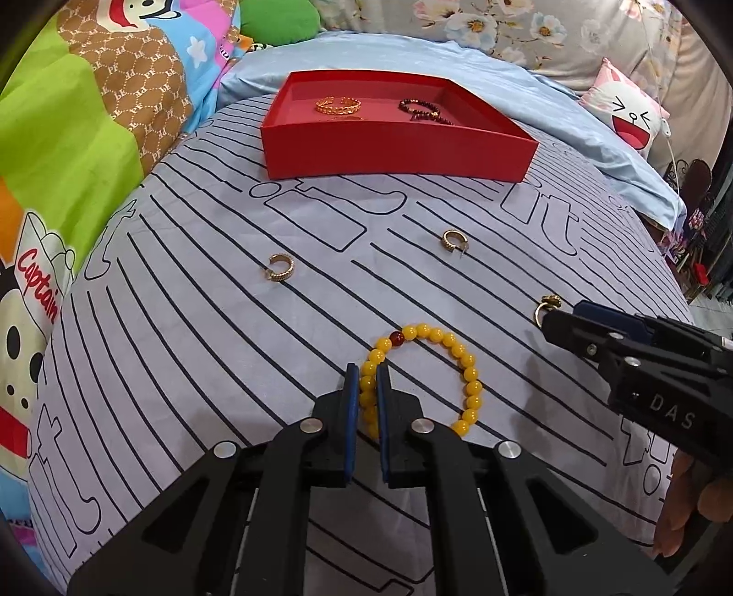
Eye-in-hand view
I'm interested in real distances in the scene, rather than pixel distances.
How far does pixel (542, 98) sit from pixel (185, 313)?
I'd say 33.5 in.
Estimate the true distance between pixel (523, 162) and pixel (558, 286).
Approximately 5.0 in.
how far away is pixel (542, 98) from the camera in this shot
Pixel (542, 98) sits about 19.2 in away.
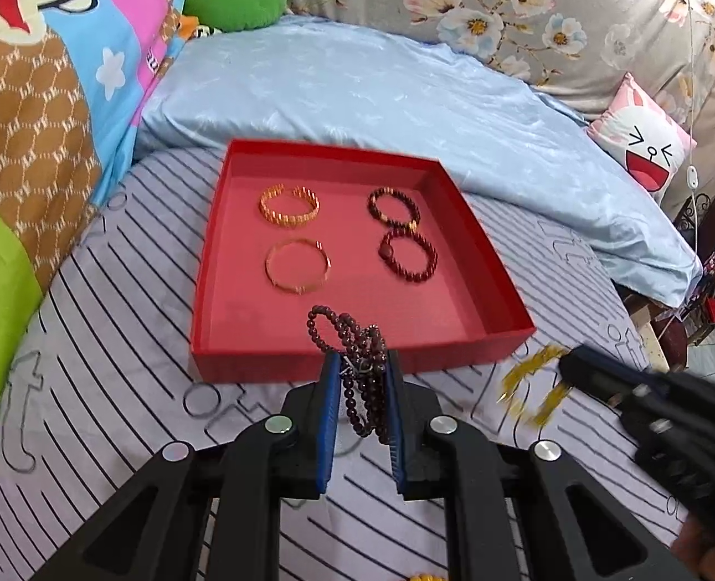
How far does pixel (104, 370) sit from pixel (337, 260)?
I'd say 8.5 in.
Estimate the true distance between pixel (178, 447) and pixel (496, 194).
Approximately 18.5 in.
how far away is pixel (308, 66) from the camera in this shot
Pixel (308, 66) sits about 21.0 in away.
